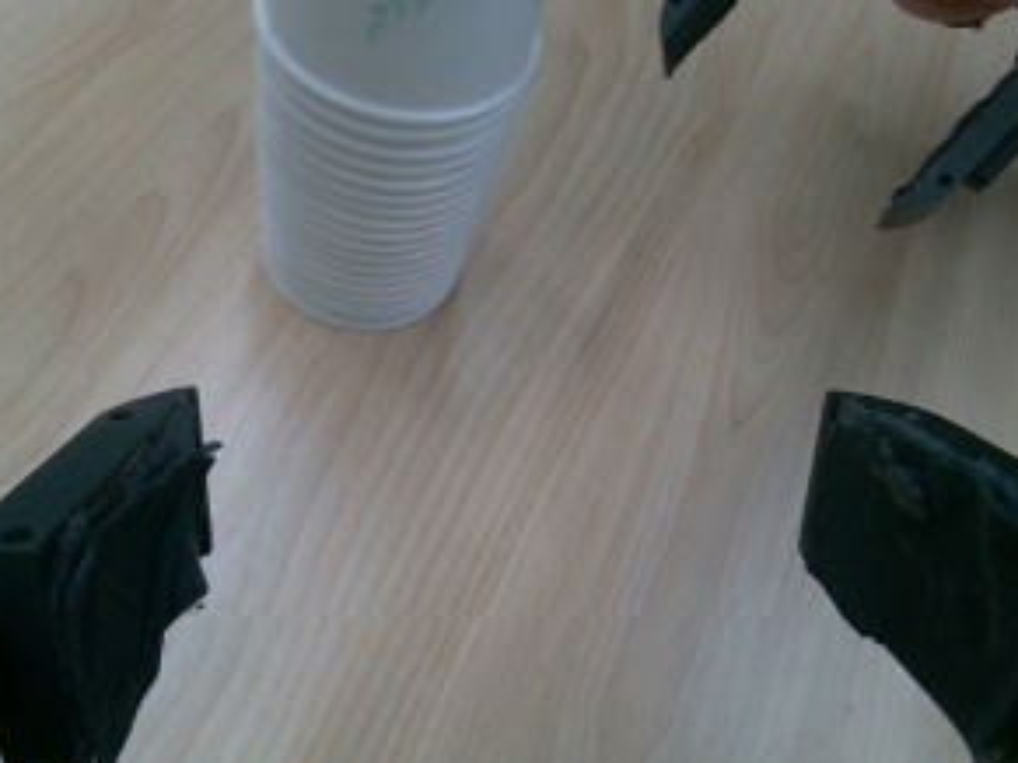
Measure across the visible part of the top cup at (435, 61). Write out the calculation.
Actual size ≈ 5.9 cm
Edges: (292, 61), (533, 61)
Apparent size = 533 - 292 = 241 px
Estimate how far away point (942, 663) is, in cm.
7.9
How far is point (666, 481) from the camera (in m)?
0.258
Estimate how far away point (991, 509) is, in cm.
7.2
